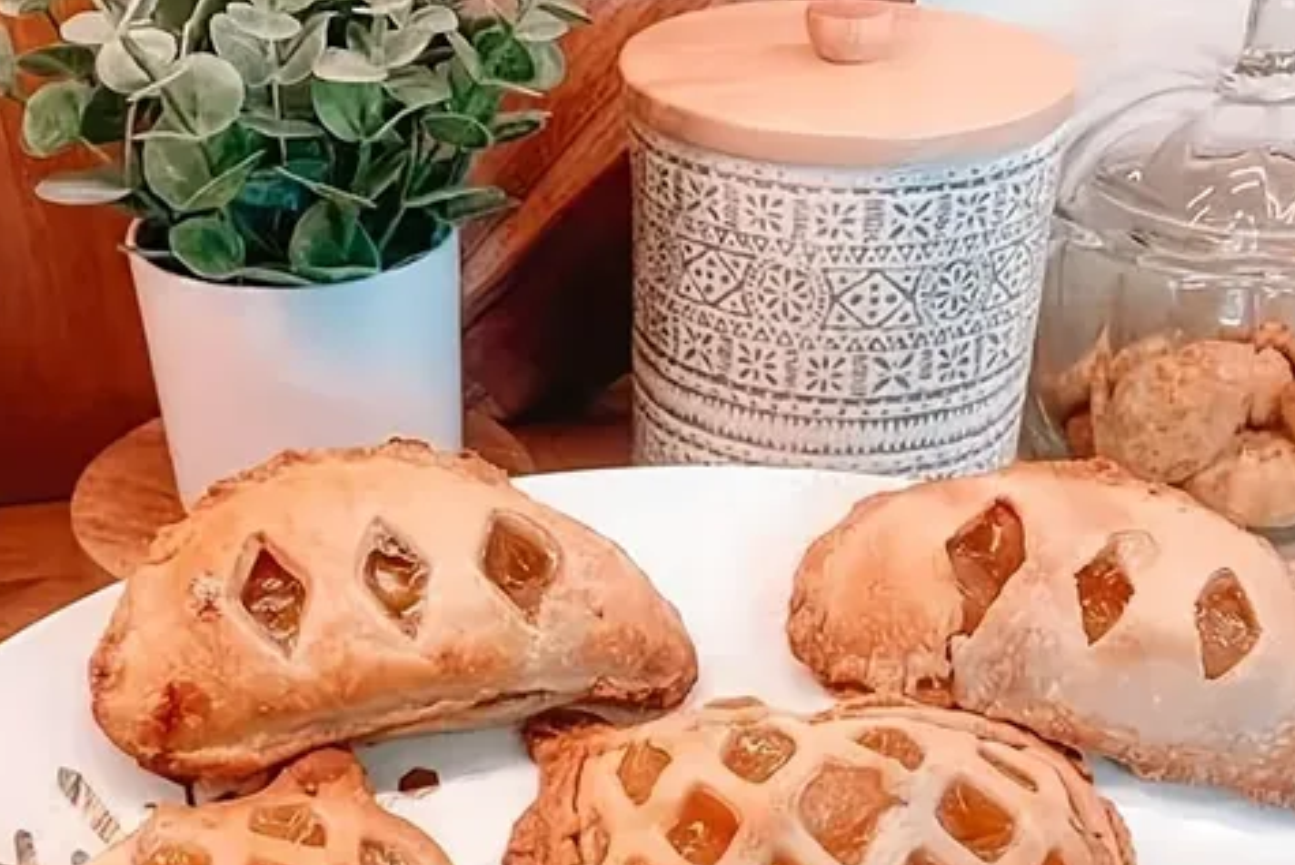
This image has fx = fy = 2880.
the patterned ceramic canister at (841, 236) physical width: 12.0 centimeters
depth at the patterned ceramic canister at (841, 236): 72.9 centimeters
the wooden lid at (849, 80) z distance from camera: 73.3 centimeters
